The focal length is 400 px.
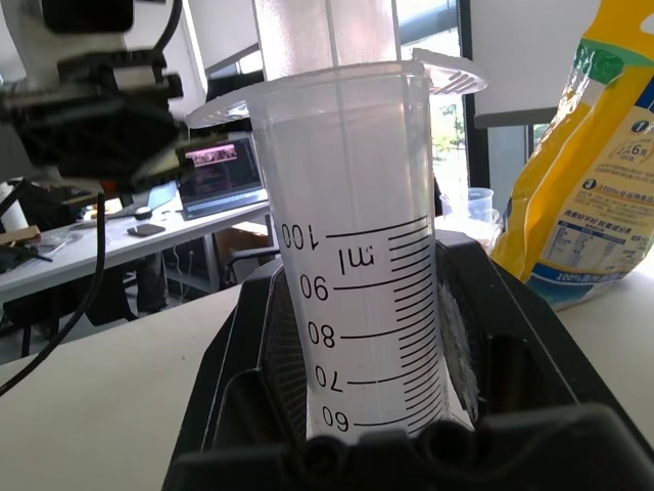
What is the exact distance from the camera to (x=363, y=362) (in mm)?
80

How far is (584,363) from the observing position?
65mm

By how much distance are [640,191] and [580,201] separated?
0.136 ft

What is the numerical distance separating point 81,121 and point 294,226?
82 millimetres

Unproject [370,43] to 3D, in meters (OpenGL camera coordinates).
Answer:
(0.009, 0.037, -0.073)

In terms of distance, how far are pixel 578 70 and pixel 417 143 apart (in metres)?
0.326

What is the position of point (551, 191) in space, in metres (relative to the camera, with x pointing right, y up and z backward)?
(0.186, 0.043, -0.325)

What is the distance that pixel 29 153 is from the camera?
138 mm

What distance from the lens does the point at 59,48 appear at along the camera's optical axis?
150 mm

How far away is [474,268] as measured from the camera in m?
0.074

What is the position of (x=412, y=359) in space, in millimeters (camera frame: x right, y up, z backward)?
(18, -23, -82)

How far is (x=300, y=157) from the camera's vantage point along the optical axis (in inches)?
2.84

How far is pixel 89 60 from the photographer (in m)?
0.152

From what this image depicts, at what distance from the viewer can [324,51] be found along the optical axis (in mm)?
72

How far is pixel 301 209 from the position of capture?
2.94 inches

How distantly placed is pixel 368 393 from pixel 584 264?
0.341 m

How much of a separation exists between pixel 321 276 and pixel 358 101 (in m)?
0.032

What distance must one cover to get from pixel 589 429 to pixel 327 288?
0.045 m
